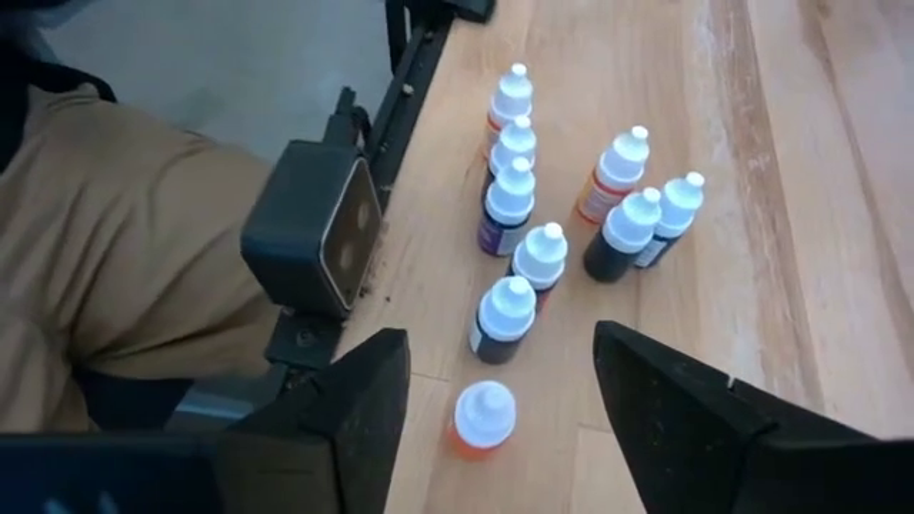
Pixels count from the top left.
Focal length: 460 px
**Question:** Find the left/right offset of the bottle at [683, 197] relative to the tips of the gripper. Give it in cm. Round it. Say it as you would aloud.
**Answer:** right by seven centimetres

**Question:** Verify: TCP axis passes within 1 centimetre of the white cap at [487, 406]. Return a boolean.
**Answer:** false

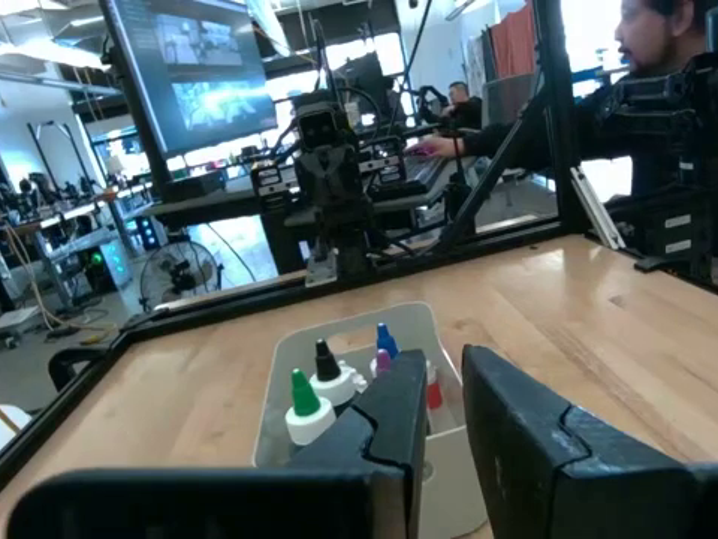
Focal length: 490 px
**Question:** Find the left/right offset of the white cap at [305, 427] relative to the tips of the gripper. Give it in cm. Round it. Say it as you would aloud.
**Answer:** left by six centimetres

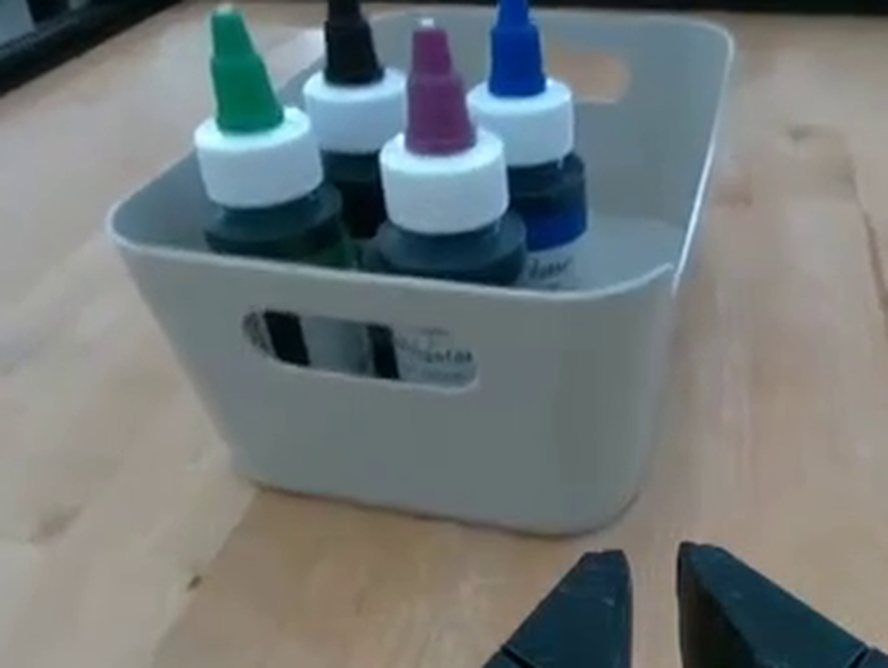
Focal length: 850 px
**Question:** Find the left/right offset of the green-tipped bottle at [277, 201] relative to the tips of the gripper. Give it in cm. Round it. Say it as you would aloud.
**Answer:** left by eight centimetres

